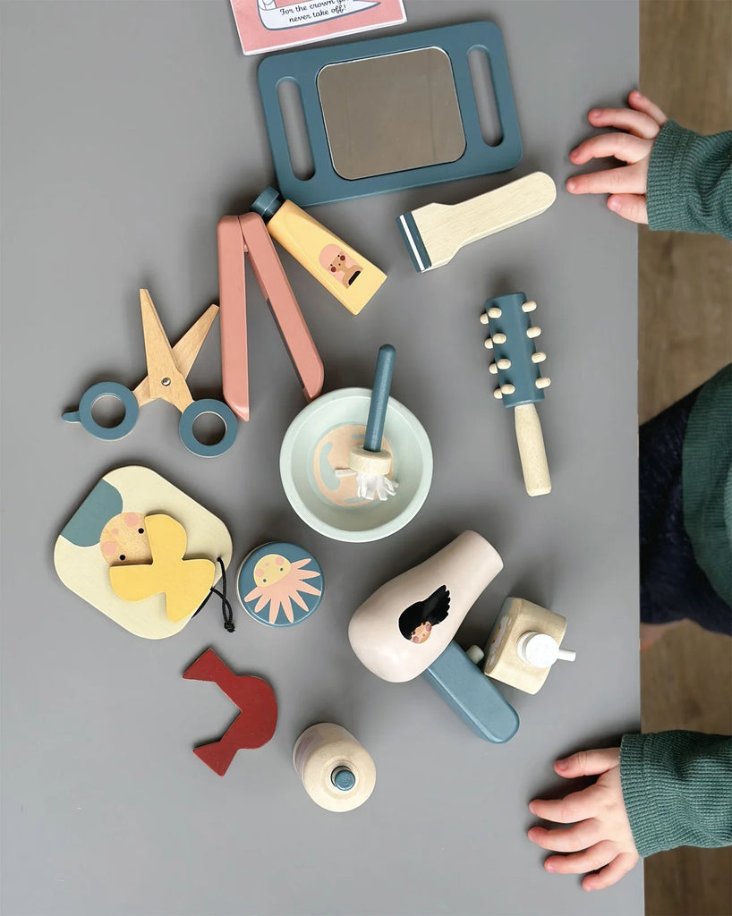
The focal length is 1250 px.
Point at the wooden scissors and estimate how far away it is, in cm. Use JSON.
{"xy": [161, 386], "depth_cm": 87.5}
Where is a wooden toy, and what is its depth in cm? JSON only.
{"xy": [388, 113], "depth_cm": 88.8}
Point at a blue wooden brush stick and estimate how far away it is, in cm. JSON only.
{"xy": [371, 448], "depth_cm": 84.8}
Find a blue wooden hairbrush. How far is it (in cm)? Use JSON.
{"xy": [521, 380], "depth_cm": 87.8}
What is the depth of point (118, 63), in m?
0.88
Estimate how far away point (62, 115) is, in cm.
87.8
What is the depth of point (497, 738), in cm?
88.2
